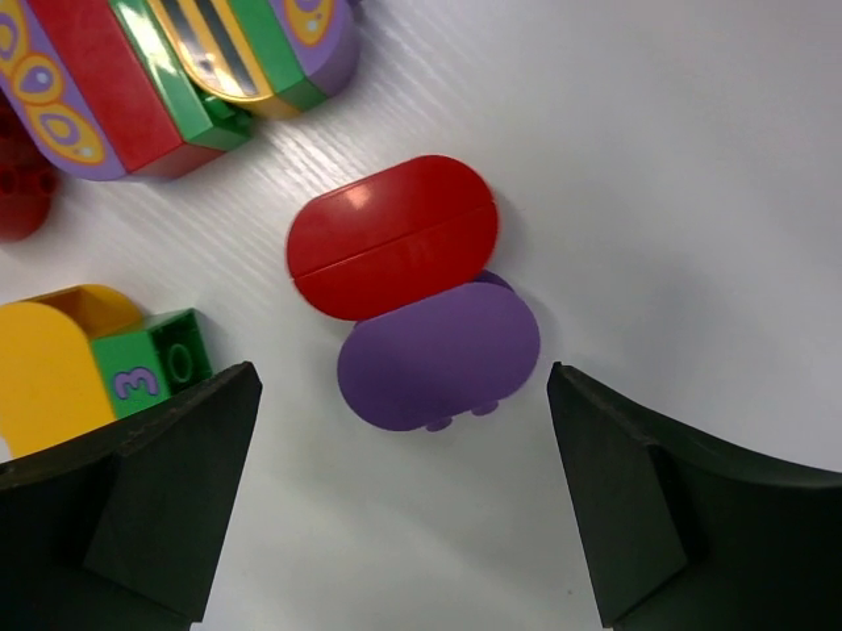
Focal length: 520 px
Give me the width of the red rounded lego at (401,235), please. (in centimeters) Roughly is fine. 4
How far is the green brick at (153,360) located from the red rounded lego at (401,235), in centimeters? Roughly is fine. 9
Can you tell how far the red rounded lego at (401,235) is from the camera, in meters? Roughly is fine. 0.15
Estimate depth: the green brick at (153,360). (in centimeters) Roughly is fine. 16
